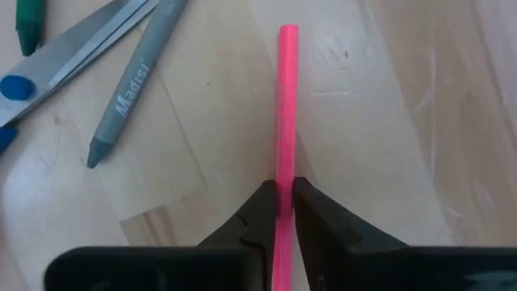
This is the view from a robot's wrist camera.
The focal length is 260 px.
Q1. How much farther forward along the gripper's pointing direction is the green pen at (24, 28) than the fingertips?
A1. Roughly 0.2 inches ahead of the tips.

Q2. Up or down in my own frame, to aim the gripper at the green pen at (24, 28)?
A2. It's up in the gripper's frame.

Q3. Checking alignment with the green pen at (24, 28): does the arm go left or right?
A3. From what I can see, left.

